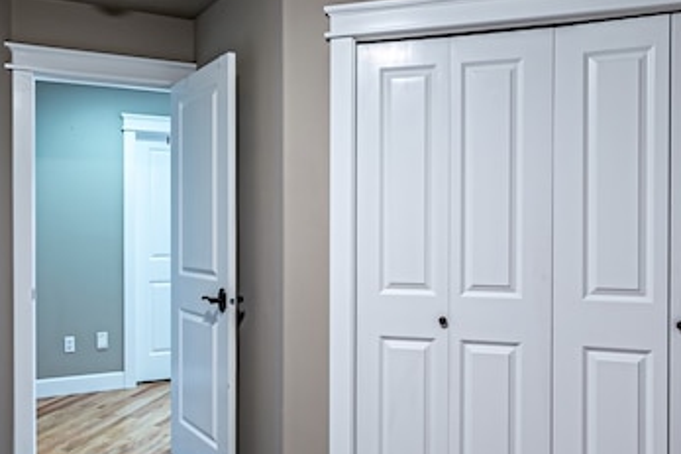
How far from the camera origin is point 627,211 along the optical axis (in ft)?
7.88

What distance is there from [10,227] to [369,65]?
1900 millimetres

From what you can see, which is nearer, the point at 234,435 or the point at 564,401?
the point at 564,401

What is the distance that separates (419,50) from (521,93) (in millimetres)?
428

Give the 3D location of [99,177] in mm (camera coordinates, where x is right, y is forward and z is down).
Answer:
(-1901, 5388, -375)

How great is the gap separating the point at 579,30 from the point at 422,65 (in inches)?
22.5

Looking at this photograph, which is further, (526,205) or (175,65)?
(175,65)

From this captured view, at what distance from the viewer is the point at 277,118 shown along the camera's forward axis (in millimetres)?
2864

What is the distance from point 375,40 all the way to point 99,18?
159 cm

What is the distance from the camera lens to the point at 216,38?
3448 millimetres

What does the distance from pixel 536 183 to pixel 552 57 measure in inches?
17.9

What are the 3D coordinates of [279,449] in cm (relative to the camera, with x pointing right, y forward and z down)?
(-26, 276, 93)

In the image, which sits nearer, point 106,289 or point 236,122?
point 236,122

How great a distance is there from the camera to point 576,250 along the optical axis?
8.05ft

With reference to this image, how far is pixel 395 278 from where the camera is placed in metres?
2.68

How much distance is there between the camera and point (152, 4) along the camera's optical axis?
138 inches

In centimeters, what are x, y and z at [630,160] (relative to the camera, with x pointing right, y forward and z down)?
(102, 241, -23)

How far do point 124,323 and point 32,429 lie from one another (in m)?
2.17

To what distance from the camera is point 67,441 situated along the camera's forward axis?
3.94 metres

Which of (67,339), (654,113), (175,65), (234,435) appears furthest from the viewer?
(67,339)

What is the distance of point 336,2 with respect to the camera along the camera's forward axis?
2785 millimetres

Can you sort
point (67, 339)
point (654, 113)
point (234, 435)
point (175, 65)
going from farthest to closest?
point (67, 339), point (175, 65), point (234, 435), point (654, 113)

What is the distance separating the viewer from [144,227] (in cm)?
561
